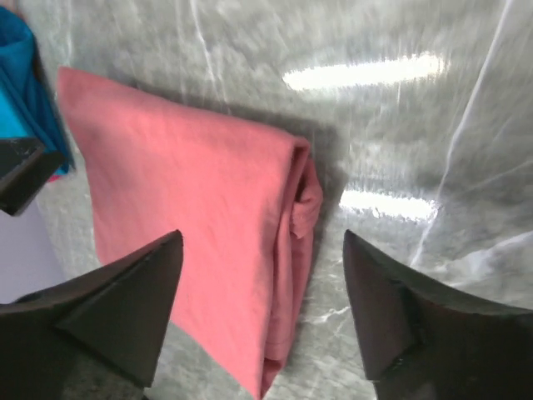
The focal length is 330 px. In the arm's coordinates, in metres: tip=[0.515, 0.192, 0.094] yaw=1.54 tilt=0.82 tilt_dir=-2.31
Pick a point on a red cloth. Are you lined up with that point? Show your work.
Red cloth: at (230, 181)
Going straight down, the gripper lands at: (338, 194)
Error right in the image ≈ -0.053 m
Error up in the image ≈ 0.008 m
Image right, in the arm's axes = (cos(yaw), sin(yaw)) = (cos(1.54), sin(1.54)) = (0.031, 1.000)
Image up, in the arm's axes = (-sin(yaw), cos(yaw)) = (-1.000, 0.031)
Move = error right · image right + error up · image up = -0.053 · (0.031, 1.000) + 0.008 · (-1.000, 0.031) = (-0.010, -0.053) m
Target = tip + move = (0.515, 0.192) + (-0.010, -0.053) = (0.505, 0.139) m
Length of the move = √((-0.010)² + (-0.053)²) = 0.054 m
Lined up (within 0.02 m)? 0.054 ≥ 0.02, so no
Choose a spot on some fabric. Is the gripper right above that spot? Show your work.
Fabric: at (27, 114)
Going straight down, the gripper lands at: (338, 194)
Error right in the image ≈ -0.409 m
Error up in the image ≈ 0.022 m
Image right, in the arm's axes = (cos(yaw), sin(yaw)) = (cos(1.54), sin(1.54)) = (0.031, 1.000)
Image up, in the arm's axes = (-sin(yaw), cos(yaw)) = (-1.000, 0.031)
Move = error right · image right + error up · image up = -0.409 · (0.031, 1.000) + 0.022 · (-1.000, 0.031) = (-0.035, -0.408) m
Target = tip + move = (0.515, 0.192) + (-0.035, -0.408) = (0.480, -0.216) m
Length of the move = √((-0.035)² + (-0.408)²) = 0.409 m
Lined up (within 0.02 m)? 0.409 ≥ 0.02, so no
